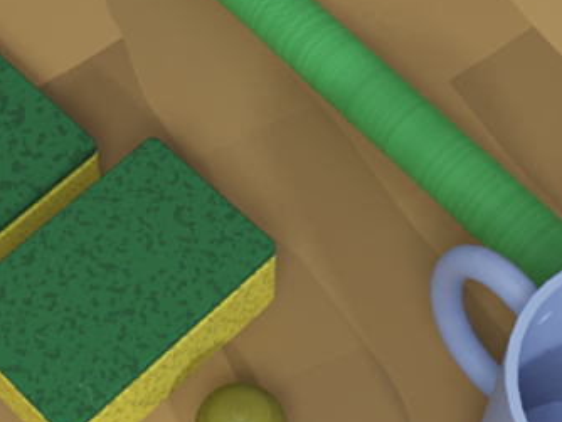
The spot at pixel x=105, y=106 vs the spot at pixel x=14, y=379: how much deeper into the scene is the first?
3.8 inches
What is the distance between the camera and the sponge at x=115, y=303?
19.8 inches
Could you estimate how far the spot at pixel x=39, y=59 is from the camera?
23.4 inches
